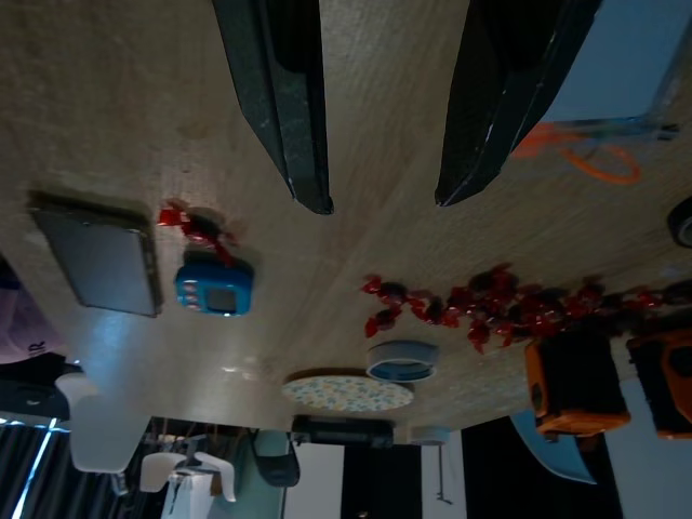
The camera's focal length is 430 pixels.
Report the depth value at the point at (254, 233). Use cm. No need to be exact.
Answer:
31
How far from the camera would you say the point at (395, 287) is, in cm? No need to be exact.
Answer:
36
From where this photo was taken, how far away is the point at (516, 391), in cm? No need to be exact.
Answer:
62
